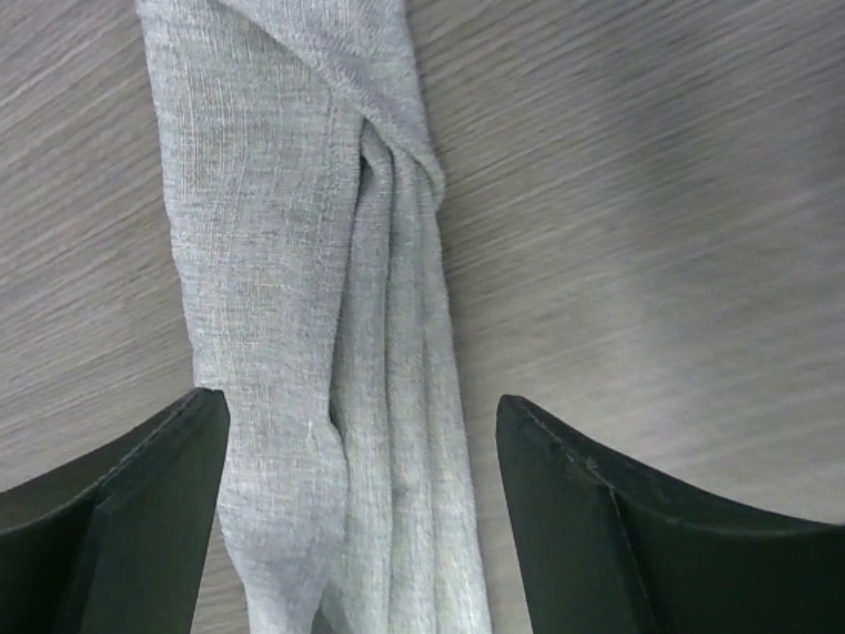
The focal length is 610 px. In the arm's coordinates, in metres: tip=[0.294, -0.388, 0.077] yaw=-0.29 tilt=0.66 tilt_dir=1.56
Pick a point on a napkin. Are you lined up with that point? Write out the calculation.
Napkin: at (295, 270)
Where the gripper would land, going straight down: (382, 372)
Offset right in the picture ≈ -0.026 m
Offset up in the picture ≈ 0.030 m
Picture right, in the arm's axes = (cos(yaw), sin(yaw)) = (cos(-0.29), sin(-0.29)) = (0.958, -0.286)
Picture up, in the arm's axes = (-sin(yaw), cos(yaw)) = (0.286, 0.958)
Move = offset right * picture right + offset up * picture up = -0.026 * (0.958, -0.286) + 0.030 * (0.286, 0.958) = (-0.016, 0.036) m
Target = tip + move = (0.294, -0.388) + (-0.016, 0.036) = (0.278, -0.352) m
Distance to move = sqrt((-0.016)^2 + 0.036^2) = 0.039 m
Lined up (within 0.02 m)? 0.039 >= 0.02, so no
